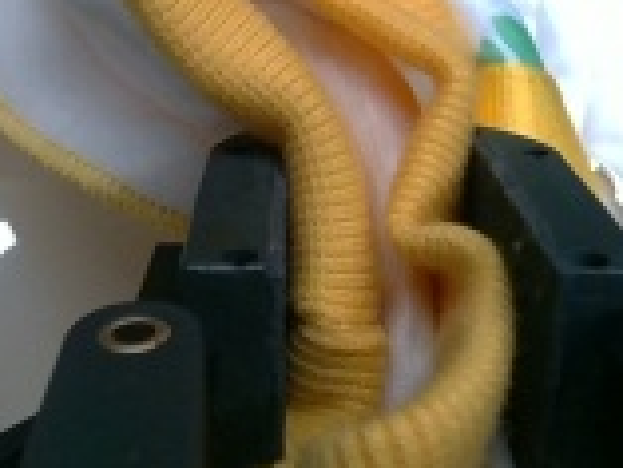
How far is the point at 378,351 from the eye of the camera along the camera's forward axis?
93 millimetres

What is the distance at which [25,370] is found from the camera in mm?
171

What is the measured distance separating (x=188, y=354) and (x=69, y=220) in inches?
4.73

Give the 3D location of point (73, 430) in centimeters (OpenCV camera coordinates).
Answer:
(-1.7, 1.4, 6.2)

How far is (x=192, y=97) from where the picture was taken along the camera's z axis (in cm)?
10.8

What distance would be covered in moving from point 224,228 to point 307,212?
14 mm

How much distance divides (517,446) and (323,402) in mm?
21

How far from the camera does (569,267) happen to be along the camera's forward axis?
76 millimetres

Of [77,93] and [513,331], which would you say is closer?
[513,331]

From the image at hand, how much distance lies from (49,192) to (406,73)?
10.2 centimetres

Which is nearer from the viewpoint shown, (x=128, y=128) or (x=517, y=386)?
(x=517, y=386)

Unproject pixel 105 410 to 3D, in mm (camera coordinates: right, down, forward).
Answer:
(-15, 13, 63)

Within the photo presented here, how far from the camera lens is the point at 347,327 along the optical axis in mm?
93

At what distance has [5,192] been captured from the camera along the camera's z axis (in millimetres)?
181

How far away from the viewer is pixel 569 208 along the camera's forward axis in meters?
0.086

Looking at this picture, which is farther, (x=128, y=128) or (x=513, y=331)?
(x=128, y=128)

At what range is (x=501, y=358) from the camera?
0.264 feet

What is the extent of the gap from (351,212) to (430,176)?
1.0cm

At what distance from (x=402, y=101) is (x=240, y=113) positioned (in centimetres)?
2.1

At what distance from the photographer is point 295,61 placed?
9.7 centimetres

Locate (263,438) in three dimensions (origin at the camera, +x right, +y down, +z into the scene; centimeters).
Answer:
(-0.4, 1.8, 8.1)
